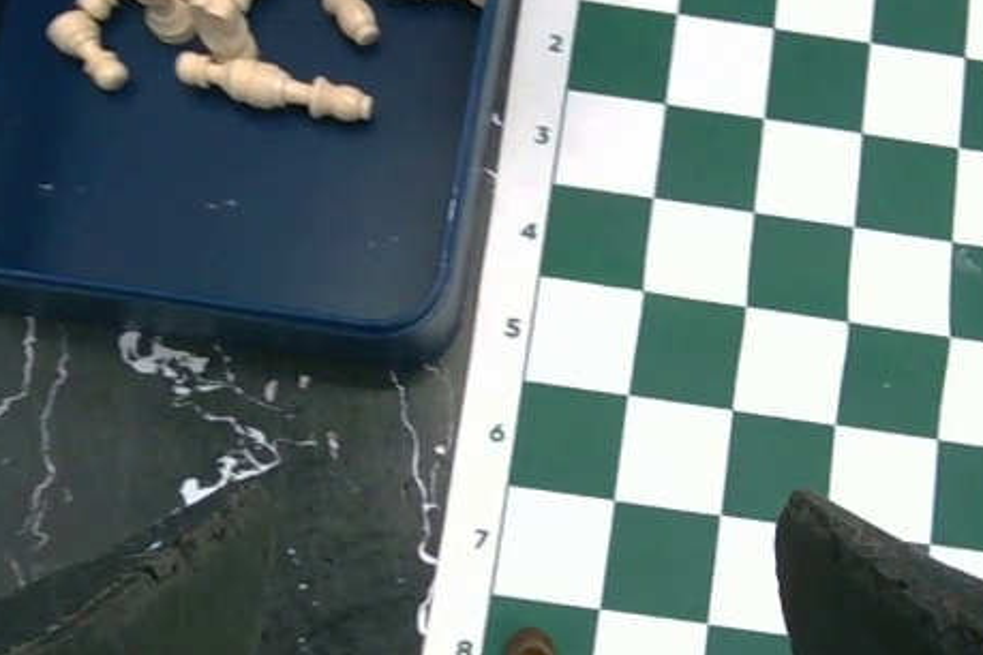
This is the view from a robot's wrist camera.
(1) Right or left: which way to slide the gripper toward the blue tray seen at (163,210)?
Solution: left
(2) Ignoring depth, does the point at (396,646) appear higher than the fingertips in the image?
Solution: no
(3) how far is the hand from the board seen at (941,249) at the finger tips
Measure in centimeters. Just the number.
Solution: 25.0
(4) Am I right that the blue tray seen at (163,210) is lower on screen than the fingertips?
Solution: no
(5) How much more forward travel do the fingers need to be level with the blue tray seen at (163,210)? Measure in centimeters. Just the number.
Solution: 17.8
